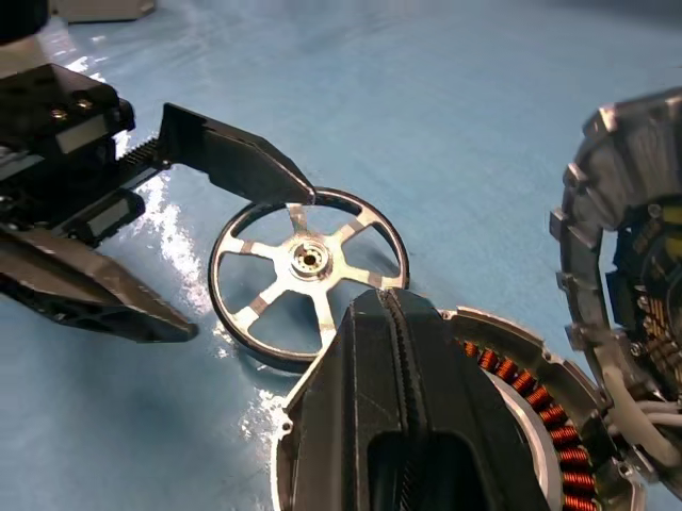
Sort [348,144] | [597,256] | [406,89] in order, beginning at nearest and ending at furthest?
[597,256], [348,144], [406,89]

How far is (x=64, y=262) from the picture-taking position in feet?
0.403

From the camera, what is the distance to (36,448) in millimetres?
159

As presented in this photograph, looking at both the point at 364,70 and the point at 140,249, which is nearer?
the point at 140,249

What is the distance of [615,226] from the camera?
9.3 cm

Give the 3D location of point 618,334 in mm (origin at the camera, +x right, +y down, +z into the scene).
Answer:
(71, 20, 104)

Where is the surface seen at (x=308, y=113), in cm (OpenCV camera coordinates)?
(-2.0, -11.2, 33.1)

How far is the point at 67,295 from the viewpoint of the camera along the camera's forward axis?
119 mm

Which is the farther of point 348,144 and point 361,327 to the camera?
point 348,144

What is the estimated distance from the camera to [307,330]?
18.6 centimetres

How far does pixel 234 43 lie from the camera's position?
46.3cm

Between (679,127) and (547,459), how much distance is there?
88mm

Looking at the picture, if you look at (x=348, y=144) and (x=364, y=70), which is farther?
(x=364, y=70)

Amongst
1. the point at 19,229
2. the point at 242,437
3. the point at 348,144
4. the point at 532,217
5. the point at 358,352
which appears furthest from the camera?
the point at 348,144

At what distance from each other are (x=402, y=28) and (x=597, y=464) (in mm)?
448

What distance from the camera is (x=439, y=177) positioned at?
0.256 metres

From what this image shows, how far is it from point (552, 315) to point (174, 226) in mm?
204

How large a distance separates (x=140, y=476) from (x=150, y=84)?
1.214ft

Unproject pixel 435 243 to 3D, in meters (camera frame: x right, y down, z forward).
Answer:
(0.052, -0.006, 0.218)

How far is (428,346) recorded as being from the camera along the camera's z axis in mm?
72

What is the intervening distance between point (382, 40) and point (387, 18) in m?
0.068

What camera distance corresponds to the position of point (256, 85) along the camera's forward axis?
1.238 feet

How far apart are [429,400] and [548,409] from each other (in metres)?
0.082
